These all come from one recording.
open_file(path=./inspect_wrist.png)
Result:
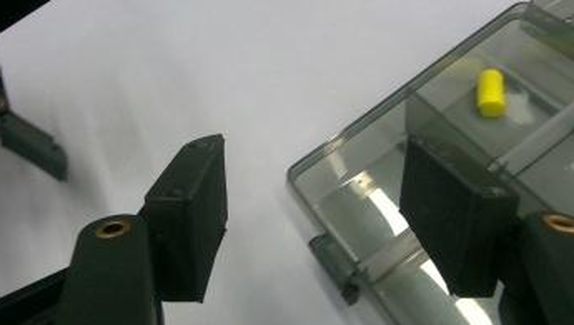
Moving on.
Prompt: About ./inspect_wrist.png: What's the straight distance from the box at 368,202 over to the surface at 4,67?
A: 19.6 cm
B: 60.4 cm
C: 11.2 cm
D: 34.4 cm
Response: D

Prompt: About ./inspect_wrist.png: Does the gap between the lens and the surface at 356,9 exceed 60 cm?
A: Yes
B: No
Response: B

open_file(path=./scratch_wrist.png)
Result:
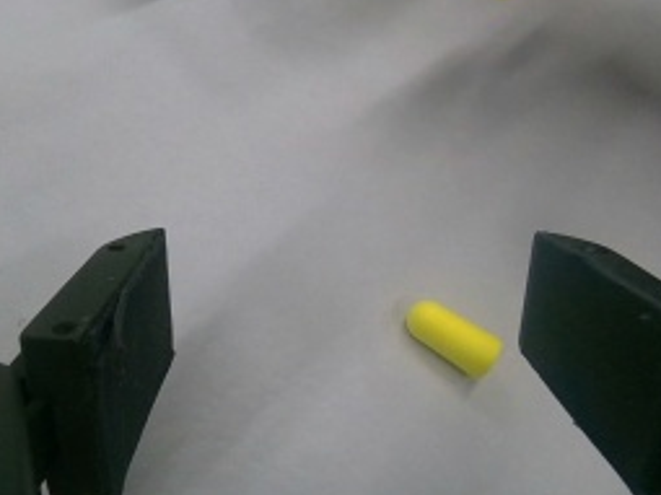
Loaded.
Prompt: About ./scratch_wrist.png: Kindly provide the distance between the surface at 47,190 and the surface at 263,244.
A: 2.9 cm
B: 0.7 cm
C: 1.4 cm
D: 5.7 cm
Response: D

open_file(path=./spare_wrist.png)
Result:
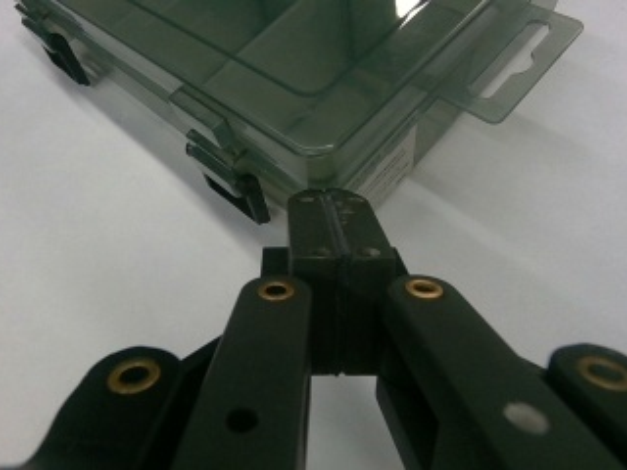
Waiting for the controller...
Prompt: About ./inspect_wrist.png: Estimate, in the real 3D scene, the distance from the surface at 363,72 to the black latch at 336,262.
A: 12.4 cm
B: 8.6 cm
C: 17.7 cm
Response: A

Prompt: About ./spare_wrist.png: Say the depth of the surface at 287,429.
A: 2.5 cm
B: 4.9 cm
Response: B

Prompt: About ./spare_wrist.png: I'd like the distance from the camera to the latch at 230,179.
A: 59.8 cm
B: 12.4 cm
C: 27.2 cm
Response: B

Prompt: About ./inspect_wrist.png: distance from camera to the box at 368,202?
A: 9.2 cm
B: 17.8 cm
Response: B

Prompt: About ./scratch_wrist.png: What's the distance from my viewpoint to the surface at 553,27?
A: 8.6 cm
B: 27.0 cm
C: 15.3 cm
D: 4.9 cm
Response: B

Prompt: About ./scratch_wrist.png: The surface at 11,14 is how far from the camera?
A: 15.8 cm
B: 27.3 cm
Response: A

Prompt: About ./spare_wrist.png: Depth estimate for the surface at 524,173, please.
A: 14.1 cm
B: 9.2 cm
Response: A

